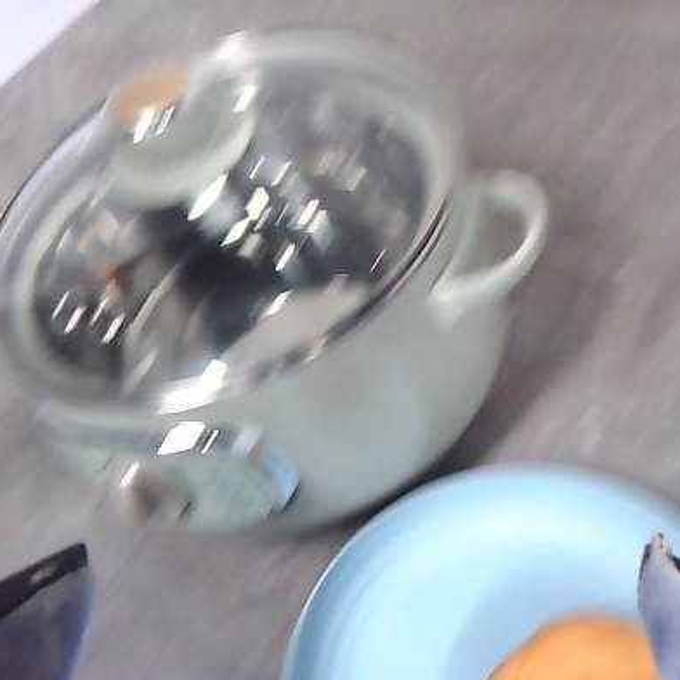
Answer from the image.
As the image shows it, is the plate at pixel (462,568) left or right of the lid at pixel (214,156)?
Right
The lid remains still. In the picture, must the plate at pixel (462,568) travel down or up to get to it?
Up
